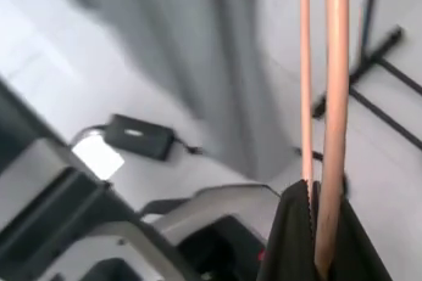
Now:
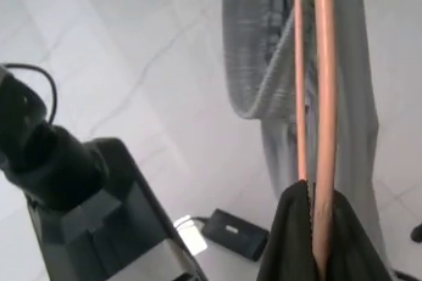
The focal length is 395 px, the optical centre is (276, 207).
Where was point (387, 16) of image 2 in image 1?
out of view
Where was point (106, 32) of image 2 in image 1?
out of view
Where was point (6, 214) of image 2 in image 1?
out of view
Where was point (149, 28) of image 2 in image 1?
out of view
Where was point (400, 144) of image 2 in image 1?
[292, 20]
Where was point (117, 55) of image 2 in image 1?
out of view
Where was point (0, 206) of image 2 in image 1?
out of view
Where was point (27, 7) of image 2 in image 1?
out of view
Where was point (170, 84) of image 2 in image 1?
out of view
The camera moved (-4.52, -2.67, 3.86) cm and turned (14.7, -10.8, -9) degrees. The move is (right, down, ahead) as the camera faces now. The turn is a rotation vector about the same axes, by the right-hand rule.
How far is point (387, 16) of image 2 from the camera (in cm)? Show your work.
Same point in image 1: out of view, so can't triangulate
Depth by eye ≈ 169.0 cm
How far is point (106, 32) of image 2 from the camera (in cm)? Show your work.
Same point in image 1: out of view, so can't triangulate
Depth by eye ≈ 200.0 cm
